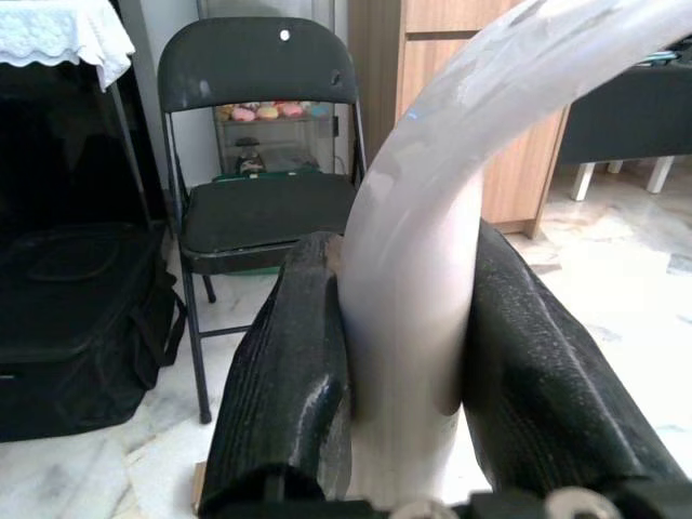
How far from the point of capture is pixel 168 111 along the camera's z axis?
0.858 m

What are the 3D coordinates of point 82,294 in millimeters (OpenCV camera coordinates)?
(-554, 85, 877)

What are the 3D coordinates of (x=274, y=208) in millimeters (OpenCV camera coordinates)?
(-154, -91, 862)

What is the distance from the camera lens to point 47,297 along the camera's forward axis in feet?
2.854

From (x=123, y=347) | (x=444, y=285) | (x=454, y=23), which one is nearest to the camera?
(x=444, y=285)

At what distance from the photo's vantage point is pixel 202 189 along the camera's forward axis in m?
0.939

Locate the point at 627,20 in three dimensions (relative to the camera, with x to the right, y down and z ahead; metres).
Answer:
(0.040, -0.034, 0.063)

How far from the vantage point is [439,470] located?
0.080m

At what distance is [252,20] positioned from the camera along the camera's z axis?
893mm

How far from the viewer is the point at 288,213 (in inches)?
33.25

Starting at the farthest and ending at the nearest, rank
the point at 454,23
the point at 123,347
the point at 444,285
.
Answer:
1. the point at 454,23
2. the point at 123,347
3. the point at 444,285

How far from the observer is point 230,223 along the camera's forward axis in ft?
2.668

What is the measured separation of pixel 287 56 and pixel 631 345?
1.090 metres

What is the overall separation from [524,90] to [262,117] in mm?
1363

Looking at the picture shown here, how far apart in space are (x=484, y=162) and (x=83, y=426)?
1.035m

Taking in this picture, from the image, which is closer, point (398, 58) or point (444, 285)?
point (444, 285)

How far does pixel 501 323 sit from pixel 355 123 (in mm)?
928

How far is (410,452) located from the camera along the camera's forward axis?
78mm

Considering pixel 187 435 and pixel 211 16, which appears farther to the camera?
pixel 211 16

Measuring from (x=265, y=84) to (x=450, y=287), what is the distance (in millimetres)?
934

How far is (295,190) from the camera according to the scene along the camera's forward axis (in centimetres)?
93.4

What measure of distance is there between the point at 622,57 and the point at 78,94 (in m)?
1.209
